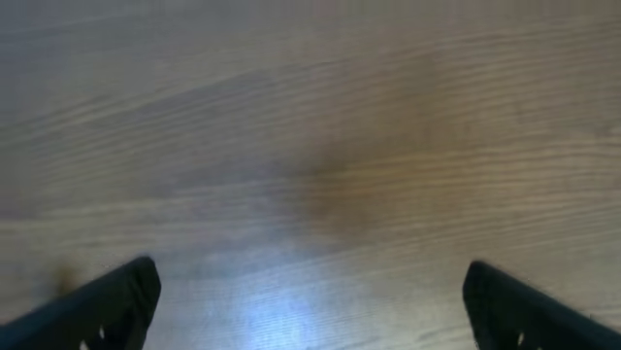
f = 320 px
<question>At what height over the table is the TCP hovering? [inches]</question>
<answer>8.4</answer>
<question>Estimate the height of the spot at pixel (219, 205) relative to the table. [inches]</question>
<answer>0.0</answer>
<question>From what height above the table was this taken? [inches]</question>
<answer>12.5</answer>
